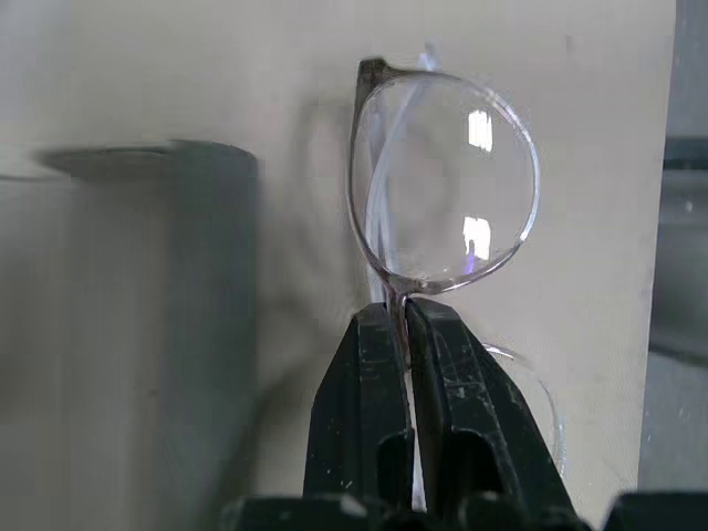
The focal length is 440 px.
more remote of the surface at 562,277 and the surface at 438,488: The surface at 562,277.
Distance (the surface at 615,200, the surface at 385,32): 3.3 inches.
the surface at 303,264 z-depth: 4.8 inches.
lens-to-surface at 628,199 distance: 5.0 inches.
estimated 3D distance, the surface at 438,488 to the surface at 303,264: 2.8 inches.
